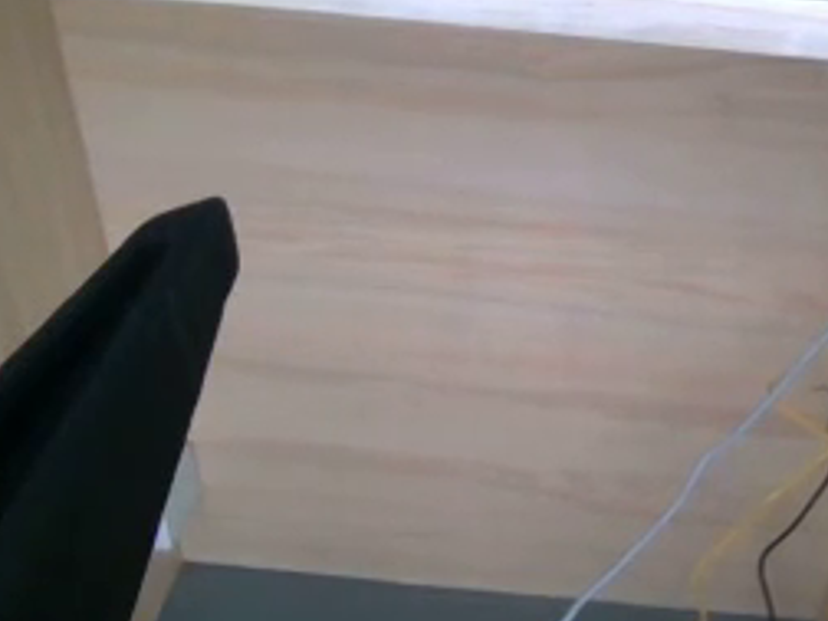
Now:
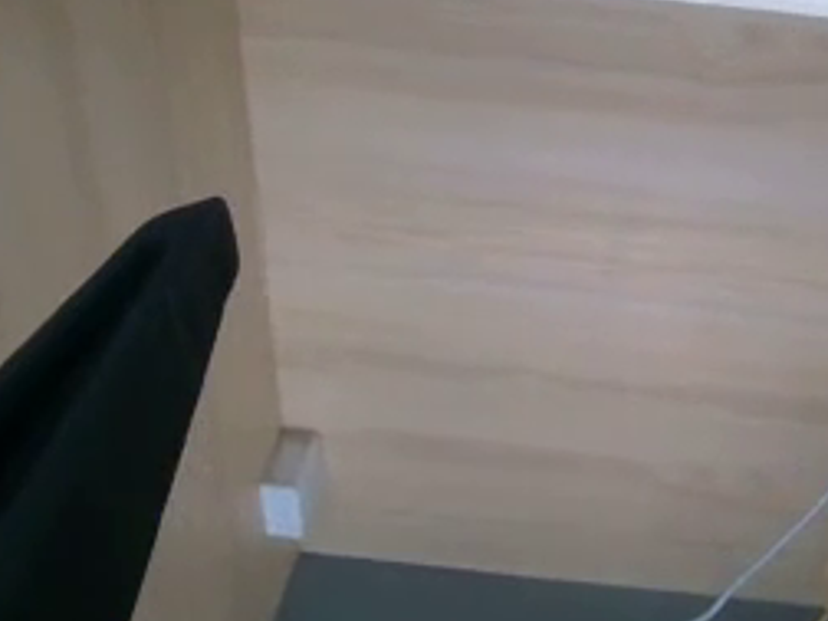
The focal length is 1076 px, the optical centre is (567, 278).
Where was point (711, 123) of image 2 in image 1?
[539, 120]
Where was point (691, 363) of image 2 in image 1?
[549, 365]
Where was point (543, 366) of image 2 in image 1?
[401, 370]
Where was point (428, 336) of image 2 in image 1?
[282, 341]
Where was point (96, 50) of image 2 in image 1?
out of view
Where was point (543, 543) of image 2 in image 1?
[423, 549]
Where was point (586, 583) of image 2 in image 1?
[468, 588]
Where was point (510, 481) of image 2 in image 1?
[383, 486]
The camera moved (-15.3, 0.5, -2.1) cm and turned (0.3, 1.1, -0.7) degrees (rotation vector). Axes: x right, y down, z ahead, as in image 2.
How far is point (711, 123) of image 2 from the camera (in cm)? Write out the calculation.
In image 1: (539, 120)
Lens distortion: small
Without the rotation = (539, 120) rotated by (-0.3, -1.1, 0.7) degrees = (520, 125)
Shift in x = 520 − 711 = -191 px
Pixels from centre = 520 − 567 = -47 px
Depth = (focal length × move right − pixels from centre × move ahead) / shift = (1076 × (-15.3) − (-47) × (-2.1)) / (-191) = (-16462.8 − 98.7) / (-191) = -16561.5 / (-191) = 86.7 cm
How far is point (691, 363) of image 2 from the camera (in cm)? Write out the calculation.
In image 1: (549, 365)
Lens distortion: small
Without the rotation = (549, 365) rotated by (-0.3, -1.1, 0.7) degrees = (527, 370)
Shift in x = 527 − 691 = -164 px
Pixels from centre = 527 − 567 = -40 px
Depth = (focal length × move right − pixels from centre × move ahead) / shift = (1076 × (-15.3) − (-40) × (-2.1)) / (-164) = (-16462.8 − 84) / (-164) = -16546.8 / (-164) = 100.9 cm
